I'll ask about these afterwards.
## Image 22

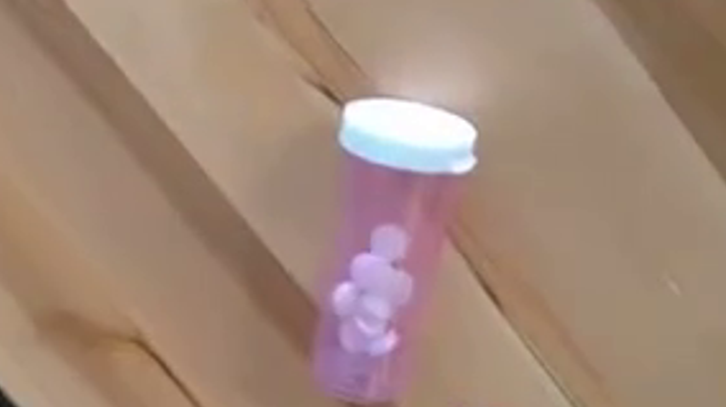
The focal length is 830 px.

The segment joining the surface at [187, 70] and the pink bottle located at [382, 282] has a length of 0.067 meters.
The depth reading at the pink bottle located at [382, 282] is 0.193 meters.
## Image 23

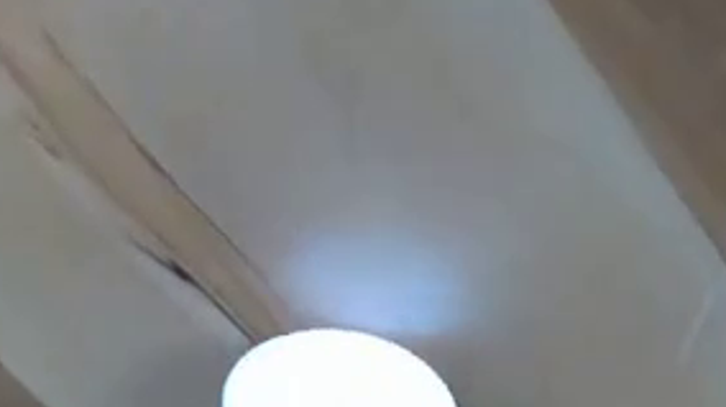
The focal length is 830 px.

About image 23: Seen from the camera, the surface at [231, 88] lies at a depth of 0.093 meters.
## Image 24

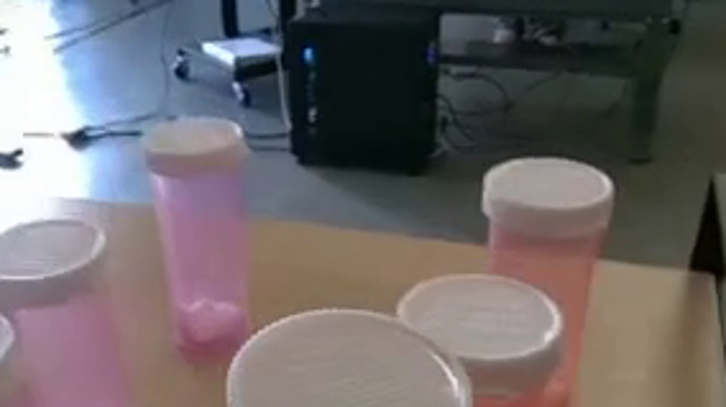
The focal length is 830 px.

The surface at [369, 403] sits 0.086 meters from the camera.
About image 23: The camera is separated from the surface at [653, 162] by 0.091 meters.
